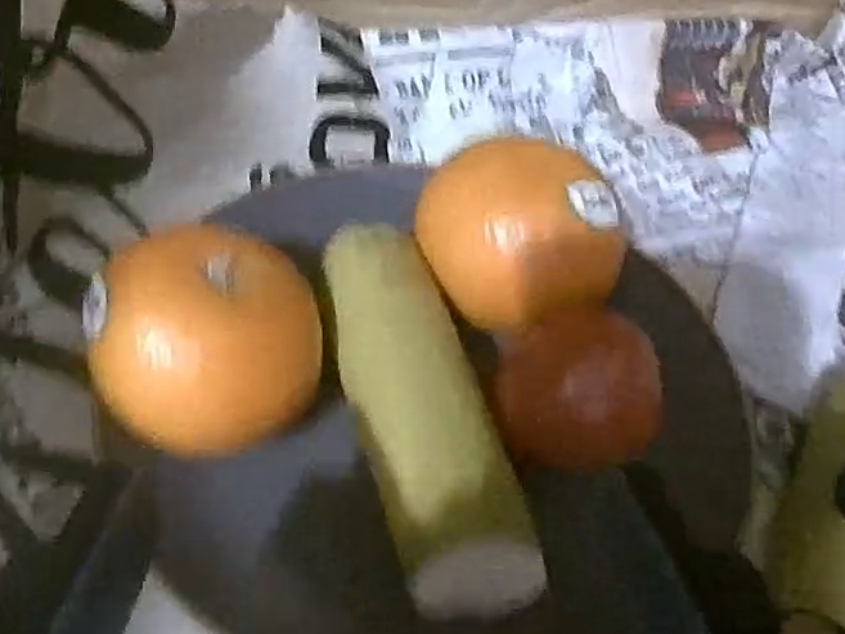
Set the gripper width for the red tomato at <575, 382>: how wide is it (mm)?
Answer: Approx. 47 mm
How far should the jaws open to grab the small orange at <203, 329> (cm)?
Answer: Approx. 6.0 cm
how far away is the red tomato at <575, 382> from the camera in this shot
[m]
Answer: Approx. 0.201 m
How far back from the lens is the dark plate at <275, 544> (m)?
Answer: Approx. 0.195 m
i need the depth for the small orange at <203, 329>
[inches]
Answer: Approx. 7.3 in
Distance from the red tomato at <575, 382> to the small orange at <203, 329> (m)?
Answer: Approx. 0.096 m
